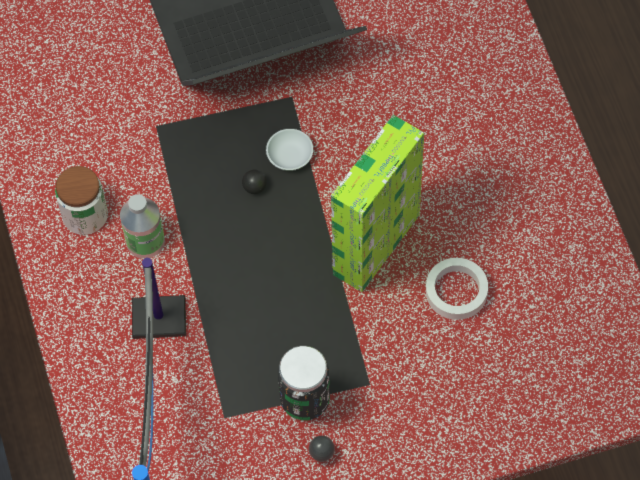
The range from the camera to the laptop at pixel (242, 32) is 3.7 m.
The range from the camera to pixel (528, 139) is 3.6 m.
The range from the camera to the box at pixel (377, 203) is 3.2 m.
The range from the camera to the jar at pixel (304, 383) is 3.2 m.
The range from the camera to pixel (281, 382) is 3.3 m.
The range from the camera to pixel (570, 11) is 4.5 m.
